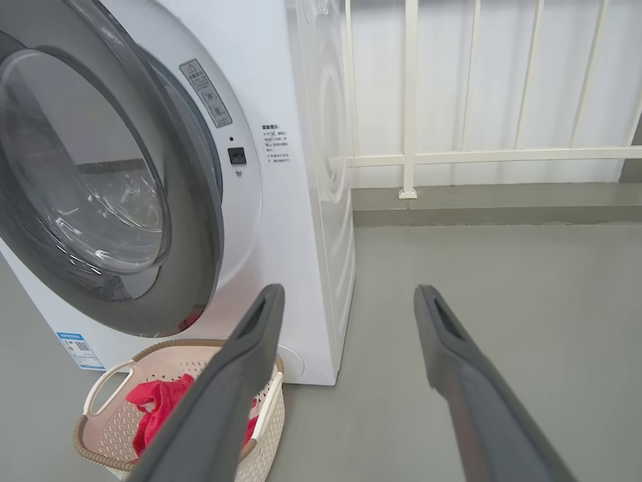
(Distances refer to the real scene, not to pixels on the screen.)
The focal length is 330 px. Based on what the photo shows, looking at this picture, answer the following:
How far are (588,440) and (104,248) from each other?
853 millimetres

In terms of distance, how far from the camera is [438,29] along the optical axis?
116.3 cm

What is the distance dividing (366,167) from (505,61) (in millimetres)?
616

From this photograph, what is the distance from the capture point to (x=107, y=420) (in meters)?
0.512

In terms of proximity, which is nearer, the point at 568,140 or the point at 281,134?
the point at 281,134

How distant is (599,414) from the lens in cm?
51.1

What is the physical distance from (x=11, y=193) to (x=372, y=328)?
2.374ft

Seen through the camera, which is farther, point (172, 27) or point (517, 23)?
point (517, 23)

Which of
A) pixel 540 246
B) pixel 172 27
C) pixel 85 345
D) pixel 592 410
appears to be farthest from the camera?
pixel 540 246

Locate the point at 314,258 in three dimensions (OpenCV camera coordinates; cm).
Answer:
(-1.0, 2.7, 49.0)

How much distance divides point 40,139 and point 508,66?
134.8 cm

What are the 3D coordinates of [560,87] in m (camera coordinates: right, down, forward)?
(0.863, -0.556, 1.163)

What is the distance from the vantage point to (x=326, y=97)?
0.565 metres

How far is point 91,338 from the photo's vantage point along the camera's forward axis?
26.68 inches

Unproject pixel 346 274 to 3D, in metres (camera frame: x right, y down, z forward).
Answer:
(0.062, 0.082, 0.794)

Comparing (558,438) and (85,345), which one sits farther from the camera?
(85,345)

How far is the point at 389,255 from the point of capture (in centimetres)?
111.8

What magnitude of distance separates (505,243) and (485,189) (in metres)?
0.344

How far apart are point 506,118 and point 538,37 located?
0.859 feet

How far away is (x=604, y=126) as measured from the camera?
1182 mm

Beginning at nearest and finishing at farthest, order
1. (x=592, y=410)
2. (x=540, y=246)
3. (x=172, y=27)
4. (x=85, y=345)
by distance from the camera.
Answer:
(x=172, y=27) < (x=592, y=410) < (x=85, y=345) < (x=540, y=246)

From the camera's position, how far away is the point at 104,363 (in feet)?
2.337

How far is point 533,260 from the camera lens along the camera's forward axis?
98.9 centimetres
